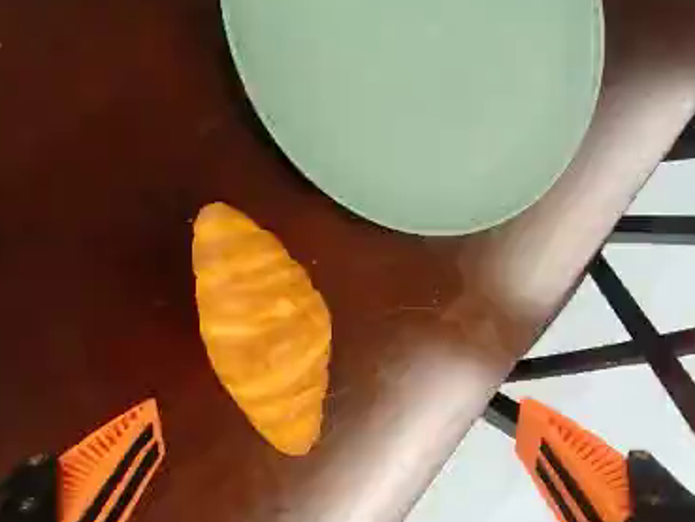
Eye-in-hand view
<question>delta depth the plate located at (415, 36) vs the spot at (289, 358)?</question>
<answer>6.4 centimetres</answer>
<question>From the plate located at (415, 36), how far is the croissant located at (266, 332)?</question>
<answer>20.2 centimetres</answer>
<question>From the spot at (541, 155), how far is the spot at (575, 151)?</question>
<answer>2.5 centimetres</answer>
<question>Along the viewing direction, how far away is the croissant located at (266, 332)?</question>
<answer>21.7 centimetres</answer>
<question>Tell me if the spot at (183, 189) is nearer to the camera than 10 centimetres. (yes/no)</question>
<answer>no</answer>
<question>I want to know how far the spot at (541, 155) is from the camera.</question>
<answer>31.2 centimetres</answer>
